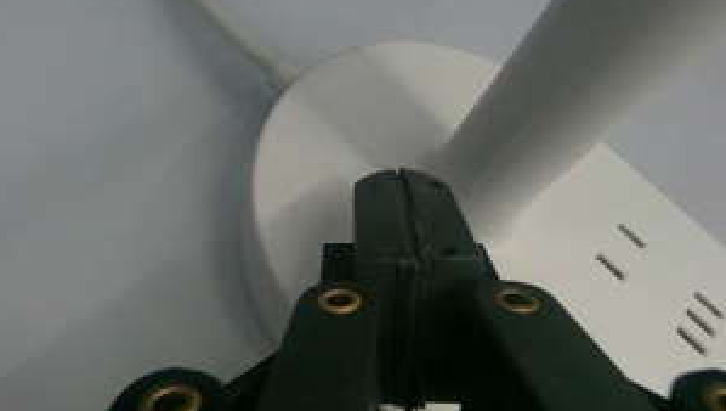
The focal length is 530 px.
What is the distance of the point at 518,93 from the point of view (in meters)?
0.089

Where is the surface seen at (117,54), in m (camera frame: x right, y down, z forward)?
(-0.074, -0.046, 0.155)

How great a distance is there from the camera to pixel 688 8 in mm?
66

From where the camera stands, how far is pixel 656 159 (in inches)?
7.80

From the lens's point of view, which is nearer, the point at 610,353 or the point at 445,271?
the point at 445,271

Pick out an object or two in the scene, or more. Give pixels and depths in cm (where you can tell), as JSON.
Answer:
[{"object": "pole", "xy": [608, 37], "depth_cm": 7.3}, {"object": "sockets", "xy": [695, 317], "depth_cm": 12.9}, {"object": "white cable", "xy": [197, 1]}]

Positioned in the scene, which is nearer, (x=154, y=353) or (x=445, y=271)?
(x=445, y=271)

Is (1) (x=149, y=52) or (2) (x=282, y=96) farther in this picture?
(1) (x=149, y=52)

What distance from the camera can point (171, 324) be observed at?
0.411ft

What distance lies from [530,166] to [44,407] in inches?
4.37

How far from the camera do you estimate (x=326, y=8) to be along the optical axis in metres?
0.189

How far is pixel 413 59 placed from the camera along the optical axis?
145 millimetres

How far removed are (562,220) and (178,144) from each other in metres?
0.105

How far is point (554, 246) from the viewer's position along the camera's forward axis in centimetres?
12.7

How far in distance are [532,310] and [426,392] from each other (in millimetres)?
21

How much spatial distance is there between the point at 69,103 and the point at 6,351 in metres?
0.068

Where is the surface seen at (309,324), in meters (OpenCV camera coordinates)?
(-0.007, 0.015, 0.066)

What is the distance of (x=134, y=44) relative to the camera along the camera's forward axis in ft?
0.520
